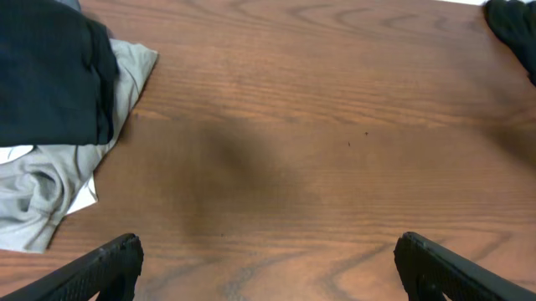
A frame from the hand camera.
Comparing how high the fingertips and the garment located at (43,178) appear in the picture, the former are lower.
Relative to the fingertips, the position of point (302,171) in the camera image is higher.
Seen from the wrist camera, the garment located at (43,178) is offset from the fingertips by 21.8cm left.
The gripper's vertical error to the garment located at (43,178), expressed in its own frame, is 6.6cm down.
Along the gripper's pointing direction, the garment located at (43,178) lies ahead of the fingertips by 15.0cm.
